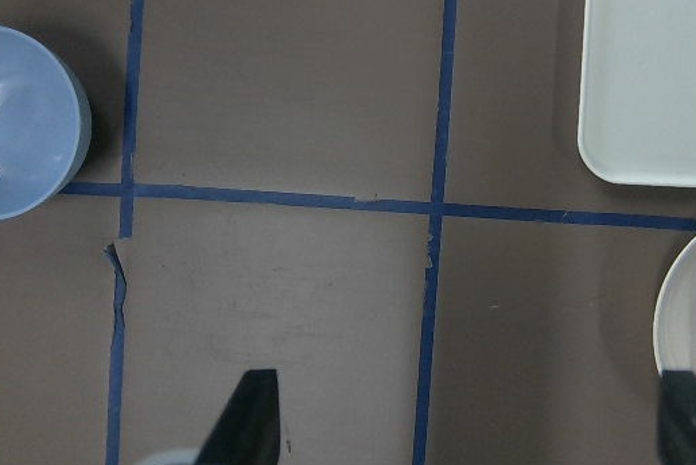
To center the gripper on the plate near (x=683, y=313), go left or right? Answer: Right, that's it.
In the direction the gripper is pointing, how far off is the plate near (x=683, y=313)? Answer: 31.7 centimetres from the fingertips.
